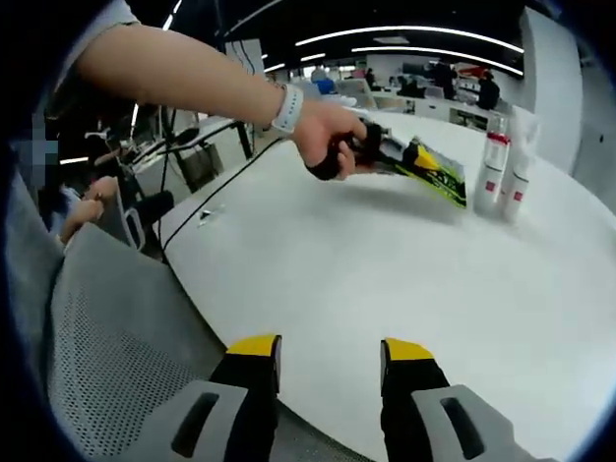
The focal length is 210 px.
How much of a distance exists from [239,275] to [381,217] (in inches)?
7.94

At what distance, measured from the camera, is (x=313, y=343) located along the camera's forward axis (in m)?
0.163

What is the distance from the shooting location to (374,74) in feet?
12.999

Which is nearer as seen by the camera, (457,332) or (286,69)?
(457,332)

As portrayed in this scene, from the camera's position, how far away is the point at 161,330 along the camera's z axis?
164 millimetres

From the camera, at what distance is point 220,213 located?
363 mm

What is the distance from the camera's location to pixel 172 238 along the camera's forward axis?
337 millimetres

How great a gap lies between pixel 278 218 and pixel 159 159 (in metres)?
1.551

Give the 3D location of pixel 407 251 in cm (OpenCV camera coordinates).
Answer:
(11.6, 2.3, 22.2)

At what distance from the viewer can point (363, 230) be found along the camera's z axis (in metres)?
0.262

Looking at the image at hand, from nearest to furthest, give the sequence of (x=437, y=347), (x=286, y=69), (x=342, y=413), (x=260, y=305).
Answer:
(x=342, y=413) < (x=437, y=347) < (x=260, y=305) < (x=286, y=69)

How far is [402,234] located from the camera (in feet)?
0.802

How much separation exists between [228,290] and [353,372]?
0.533ft

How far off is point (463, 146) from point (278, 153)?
57.7cm

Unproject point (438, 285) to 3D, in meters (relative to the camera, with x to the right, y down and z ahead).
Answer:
(0.134, 0.055, 0.179)

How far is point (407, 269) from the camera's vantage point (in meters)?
0.202

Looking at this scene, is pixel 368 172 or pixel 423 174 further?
pixel 368 172
